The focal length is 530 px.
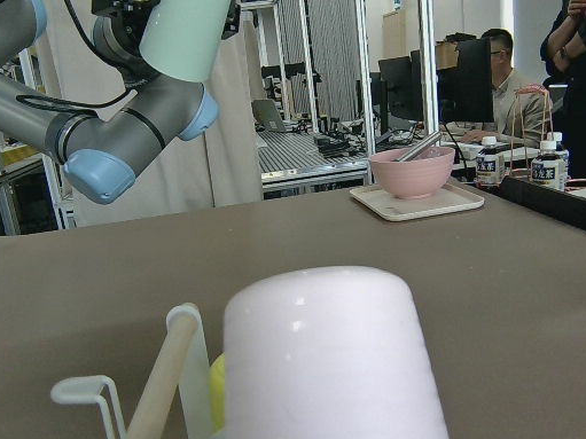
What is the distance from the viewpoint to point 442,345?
0.575 metres

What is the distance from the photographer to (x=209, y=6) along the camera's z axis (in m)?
0.509

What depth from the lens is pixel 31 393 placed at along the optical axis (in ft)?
1.909

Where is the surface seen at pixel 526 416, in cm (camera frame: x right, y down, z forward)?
(19.7, 16.6, 44.7)

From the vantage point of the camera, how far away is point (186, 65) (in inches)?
21.09

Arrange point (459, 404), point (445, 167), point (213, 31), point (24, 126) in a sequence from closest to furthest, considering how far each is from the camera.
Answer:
1. point (459, 404)
2. point (213, 31)
3. point (24, 126)
4. point (445, 167)

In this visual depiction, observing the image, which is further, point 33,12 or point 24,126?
point 33,12

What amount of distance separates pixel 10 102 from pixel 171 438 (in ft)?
1.297

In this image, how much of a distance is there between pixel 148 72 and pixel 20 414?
15.47 inches

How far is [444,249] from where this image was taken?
862 mm

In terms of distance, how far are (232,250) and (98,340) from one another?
349 millimetres

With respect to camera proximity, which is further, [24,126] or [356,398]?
[24,126]

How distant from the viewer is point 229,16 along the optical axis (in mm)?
565

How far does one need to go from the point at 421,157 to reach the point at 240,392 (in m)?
1.215

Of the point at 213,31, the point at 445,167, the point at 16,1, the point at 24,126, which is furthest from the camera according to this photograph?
the point at 445,167

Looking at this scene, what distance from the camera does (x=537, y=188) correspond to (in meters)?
1.001

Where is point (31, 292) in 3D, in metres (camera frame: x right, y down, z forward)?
(-0.440, 0.124, 0.901)

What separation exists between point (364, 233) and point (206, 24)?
56.9cm

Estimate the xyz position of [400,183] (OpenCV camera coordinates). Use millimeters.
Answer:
(238, -78, 1164)

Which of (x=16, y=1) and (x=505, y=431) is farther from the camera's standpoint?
(x=16, y=1)

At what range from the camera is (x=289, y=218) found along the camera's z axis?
3.861 ft

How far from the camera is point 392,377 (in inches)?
4.43

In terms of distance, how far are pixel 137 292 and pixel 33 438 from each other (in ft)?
1.147
